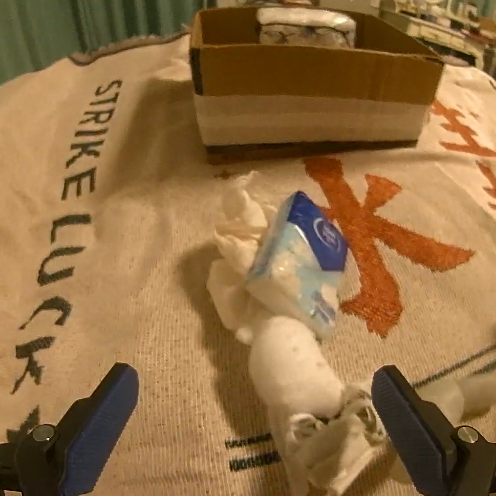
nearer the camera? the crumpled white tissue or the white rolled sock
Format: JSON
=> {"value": "white rolled sock"}
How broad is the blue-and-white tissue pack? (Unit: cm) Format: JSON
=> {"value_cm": 4.9}
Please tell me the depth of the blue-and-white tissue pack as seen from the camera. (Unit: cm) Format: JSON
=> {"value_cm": 14.9}
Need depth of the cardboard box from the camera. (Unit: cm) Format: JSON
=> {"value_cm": 20.6}
